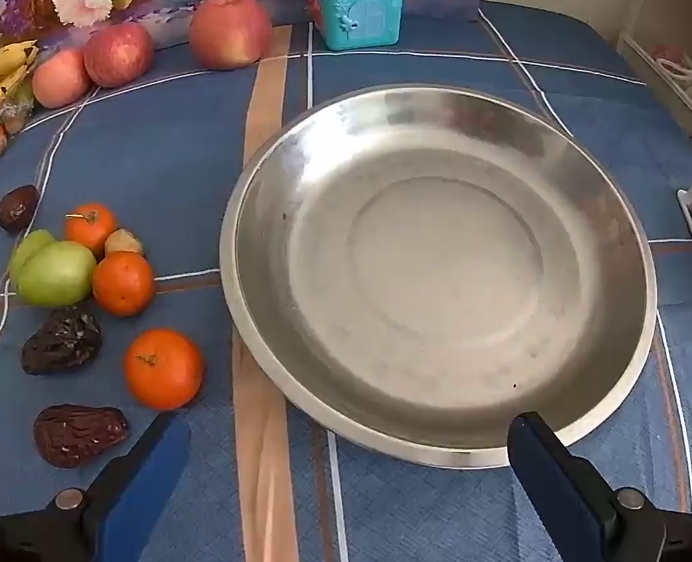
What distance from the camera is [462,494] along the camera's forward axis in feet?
0.496

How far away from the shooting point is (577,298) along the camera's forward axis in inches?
7.61

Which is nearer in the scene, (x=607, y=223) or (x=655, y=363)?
(x=655, y=363)

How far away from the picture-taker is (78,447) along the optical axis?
0.479 feet

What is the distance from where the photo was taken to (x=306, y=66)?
29.8 centimetres

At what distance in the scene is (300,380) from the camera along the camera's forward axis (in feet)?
0.492

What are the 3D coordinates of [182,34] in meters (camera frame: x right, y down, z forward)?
(-0.176, -0.271, 0.345)

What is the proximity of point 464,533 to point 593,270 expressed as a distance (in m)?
0.158

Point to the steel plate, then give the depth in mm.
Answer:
(634, 273), 174 mm

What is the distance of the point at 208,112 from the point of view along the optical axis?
0.272 meters

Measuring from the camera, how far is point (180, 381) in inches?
6.27

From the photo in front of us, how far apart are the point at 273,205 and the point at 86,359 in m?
0.133

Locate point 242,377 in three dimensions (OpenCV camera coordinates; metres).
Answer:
(-0.050, 0.045, 0.181)

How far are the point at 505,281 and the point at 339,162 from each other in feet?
0.396

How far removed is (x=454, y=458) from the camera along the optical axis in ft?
0.429

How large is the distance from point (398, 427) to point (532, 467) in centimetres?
7.2

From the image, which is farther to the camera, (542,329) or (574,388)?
(542,329)

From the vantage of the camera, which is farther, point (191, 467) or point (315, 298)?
point (315, 298)
